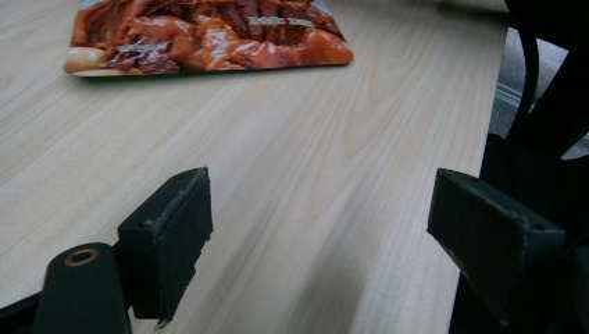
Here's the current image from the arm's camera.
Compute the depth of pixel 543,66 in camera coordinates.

132.6cm

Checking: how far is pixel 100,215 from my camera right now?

12.5cm

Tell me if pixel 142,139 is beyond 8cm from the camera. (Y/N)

Y

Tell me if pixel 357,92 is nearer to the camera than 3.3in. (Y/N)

N

